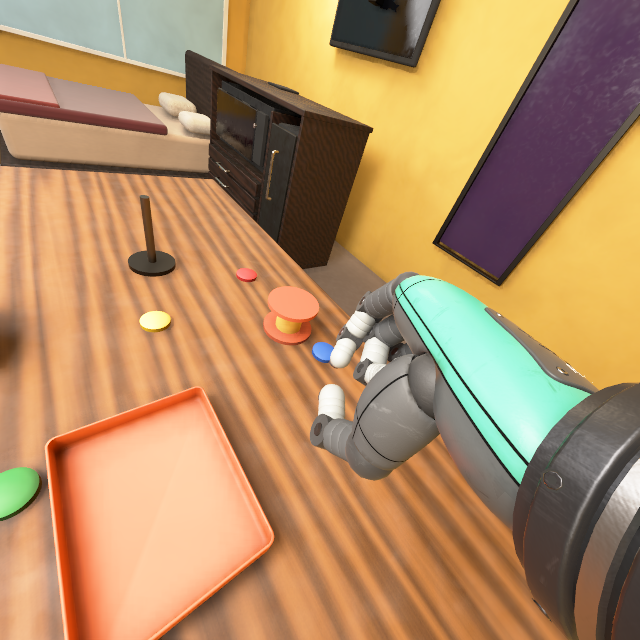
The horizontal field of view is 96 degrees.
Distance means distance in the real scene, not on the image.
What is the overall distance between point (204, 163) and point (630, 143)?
291.7cm

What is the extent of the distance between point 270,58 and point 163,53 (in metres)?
1.09

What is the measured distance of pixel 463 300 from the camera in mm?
106

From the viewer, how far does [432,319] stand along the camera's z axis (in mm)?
101

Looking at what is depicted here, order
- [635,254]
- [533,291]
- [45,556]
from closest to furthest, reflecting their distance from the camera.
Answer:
[45,556] → [635,254] → [533,291]

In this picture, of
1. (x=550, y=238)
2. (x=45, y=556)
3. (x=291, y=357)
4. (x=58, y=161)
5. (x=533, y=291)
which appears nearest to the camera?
(x=45, y=556)

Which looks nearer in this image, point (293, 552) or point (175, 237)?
point (293, 552)

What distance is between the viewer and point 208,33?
9.927 ft

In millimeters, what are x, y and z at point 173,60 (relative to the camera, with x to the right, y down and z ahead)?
(-1550, -2745, 3003)

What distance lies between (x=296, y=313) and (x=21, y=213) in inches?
26.64

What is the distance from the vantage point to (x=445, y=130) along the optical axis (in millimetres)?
1889

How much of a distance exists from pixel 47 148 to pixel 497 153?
9.809 ft

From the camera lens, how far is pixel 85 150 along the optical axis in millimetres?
2123

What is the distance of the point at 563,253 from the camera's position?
1.57 meters

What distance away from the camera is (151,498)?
12.59 inches

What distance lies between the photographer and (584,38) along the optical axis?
130.5 cm

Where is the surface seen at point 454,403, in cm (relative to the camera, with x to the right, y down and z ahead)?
(3.7, 2.3, 7.8)

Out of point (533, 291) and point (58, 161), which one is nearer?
point (533, 291)

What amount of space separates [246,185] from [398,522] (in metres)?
2.27

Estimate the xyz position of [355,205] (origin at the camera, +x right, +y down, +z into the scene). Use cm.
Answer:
(32.8, -105.9, 262.7)

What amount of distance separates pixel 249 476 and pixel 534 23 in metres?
2.35

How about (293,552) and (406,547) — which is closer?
(293,552)

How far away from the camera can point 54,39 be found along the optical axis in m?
2.48
